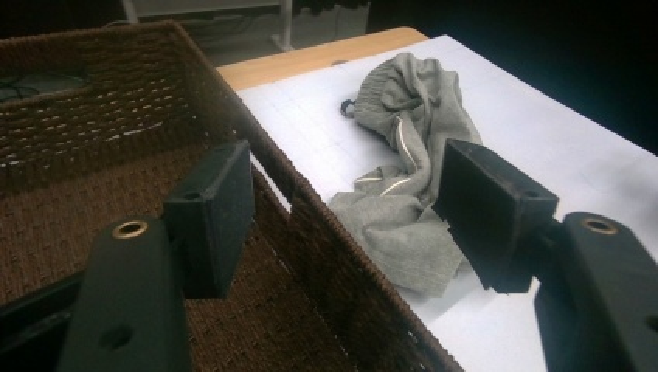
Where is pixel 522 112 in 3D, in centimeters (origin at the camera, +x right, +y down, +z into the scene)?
(30.2, -11.7, 52.6)

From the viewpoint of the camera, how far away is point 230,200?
0.088m

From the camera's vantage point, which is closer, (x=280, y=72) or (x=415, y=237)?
(x=415, y=237)

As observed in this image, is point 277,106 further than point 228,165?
Yes

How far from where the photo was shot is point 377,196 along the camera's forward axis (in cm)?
31.5

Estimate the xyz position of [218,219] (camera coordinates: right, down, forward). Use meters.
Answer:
(-0.026, 0.008, 0.079)

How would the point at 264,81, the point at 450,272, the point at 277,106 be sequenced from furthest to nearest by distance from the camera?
1. the point at 264,81
2. the point at 277,106
3. the point at 450,272

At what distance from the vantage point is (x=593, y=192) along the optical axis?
0.421m

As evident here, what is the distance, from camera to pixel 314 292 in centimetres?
26.0

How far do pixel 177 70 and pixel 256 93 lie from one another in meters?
0.132

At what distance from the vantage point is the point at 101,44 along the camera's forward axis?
29.2 cm

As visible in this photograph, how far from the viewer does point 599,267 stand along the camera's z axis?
0.197ft

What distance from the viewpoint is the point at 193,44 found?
0.966 feet

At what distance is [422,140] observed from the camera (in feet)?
1.173

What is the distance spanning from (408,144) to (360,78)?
228 mm

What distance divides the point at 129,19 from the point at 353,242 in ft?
5.523

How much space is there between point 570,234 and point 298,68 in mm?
531

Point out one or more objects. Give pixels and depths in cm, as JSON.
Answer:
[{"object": "garment", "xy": [412, 179], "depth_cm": 31.9}]
